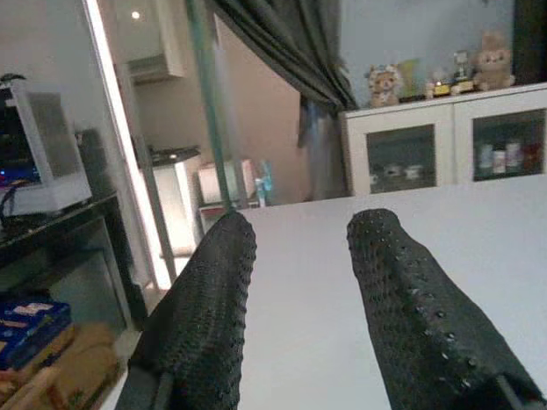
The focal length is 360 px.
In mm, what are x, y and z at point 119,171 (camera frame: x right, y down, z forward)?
(-628, -136, 1455)

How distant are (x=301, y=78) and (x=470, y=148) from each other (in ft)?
2.106

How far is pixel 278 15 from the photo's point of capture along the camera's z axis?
128.7cm

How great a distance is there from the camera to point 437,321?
6.0cm

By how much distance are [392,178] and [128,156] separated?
3.416 ft

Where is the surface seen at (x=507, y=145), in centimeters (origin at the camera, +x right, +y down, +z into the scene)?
(77.0, -19.7, 116.7)

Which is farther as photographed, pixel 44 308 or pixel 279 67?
pixel 279 67

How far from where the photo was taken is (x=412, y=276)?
0.223 feet

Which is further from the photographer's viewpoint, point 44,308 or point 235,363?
point 44,308

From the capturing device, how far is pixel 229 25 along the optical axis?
130.2 centimetres

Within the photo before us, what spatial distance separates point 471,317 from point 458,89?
1.454 m

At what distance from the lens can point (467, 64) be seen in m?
1.300

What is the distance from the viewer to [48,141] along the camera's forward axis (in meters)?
1.071

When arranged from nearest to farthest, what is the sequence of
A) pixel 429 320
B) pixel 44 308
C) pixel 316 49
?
pixel 429 320 < pixel 44 308 < pixel 316 49

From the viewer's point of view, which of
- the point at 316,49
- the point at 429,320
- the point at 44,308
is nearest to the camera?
the point at 429,320

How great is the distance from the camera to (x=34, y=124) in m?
1.027

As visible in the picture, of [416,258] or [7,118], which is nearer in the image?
[416,258]

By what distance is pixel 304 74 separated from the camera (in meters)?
1.349

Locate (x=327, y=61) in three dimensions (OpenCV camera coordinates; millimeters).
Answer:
(202, -534, 1328)

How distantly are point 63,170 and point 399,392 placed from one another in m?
1.259

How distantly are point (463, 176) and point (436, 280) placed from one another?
49.60 inches

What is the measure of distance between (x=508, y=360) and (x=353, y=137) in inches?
44.99

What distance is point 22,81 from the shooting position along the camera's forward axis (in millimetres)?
1011
